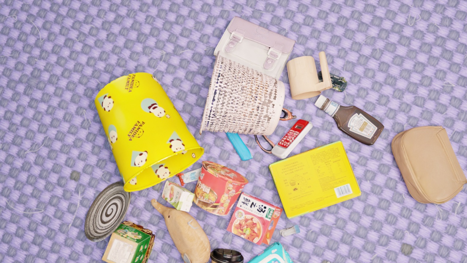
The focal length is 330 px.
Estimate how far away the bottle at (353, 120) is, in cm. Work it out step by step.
Endpoints: (317, 99), (378, 136)
Actual span ≈ 20.4 cm
Span in pixels = √((378 - 317)² + (136 - 99)²) = 71 px
Depth = focal length · actual span / span in pixels = 330 · 20.4 / 71 = 94.8 cm
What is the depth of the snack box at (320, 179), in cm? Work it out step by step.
Endpoints: (278, 193), (352, 168)
Actual span ≈ 21.7 cm
Span in pixels = √((352 - 278)² + (193 - 168)²) = 78 px
Depth = focal length · actual span / span in pixels = 330 · 21.7 / 78 = 91.8 cm
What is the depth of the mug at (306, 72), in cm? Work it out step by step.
Endpoints: (304, 55), (313, 97)
Actual span ≈ 11.8 cm
Span in pixels = √((313 - 304)² + (97 - 55)²) = 43 px
Depth = focal length · actual span / span in pixels = 330 · 11.8 / 43 = 90.6 cm
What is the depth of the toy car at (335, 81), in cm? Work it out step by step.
Endpoints: (317, 75), (347, 84)
Actual span ≈ 8.9 cm
Span in pixels = √((347 - 317)² + (84 - 75)²) = 31 px
Depth = focal length · actual span / span in pixels = 330 · 8.9 / 31 = 94.7 cm
